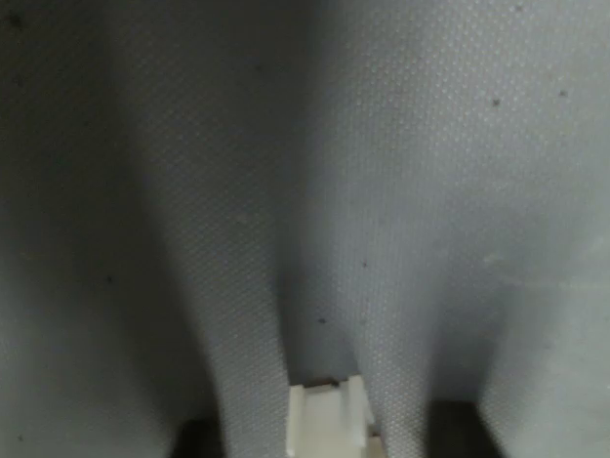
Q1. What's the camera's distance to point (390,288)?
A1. 9.0 centimeters.

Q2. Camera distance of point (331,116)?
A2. 7.7 centimeters.

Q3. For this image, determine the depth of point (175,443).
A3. 10.2 centimeters.

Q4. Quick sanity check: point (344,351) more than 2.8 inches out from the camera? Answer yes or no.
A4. Yes.

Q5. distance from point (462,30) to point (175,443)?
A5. 7.9 centimeters.

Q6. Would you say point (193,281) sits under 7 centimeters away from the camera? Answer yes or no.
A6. No.

